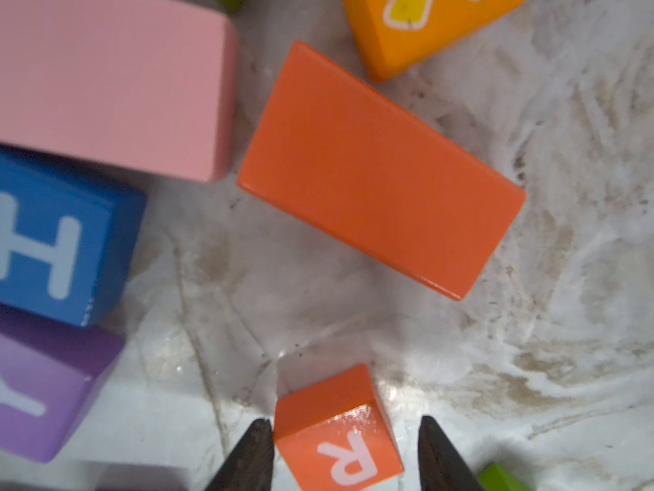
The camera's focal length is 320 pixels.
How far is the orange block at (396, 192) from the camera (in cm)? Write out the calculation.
Actual span ~ 5.9 cm
Opposite edges: (265, 110), (492, 253)
Span in the image = sqrt((492 - 265)**2 + (253 - 110)**2) = 268 px
Distance = focal length * actual span / span in the image = 320 * 5.9 / 268 = 7.0 cm
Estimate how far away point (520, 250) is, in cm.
9.6
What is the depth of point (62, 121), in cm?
6.1
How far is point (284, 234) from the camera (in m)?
0.087
